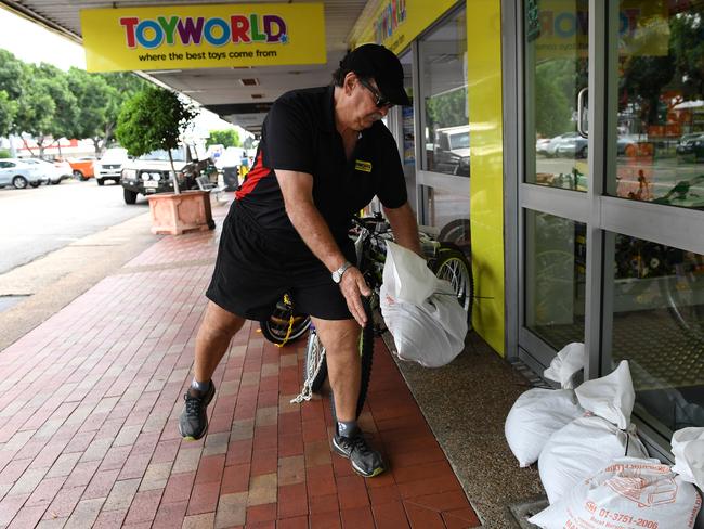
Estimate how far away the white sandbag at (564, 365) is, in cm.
322.5
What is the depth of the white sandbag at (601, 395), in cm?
262.5
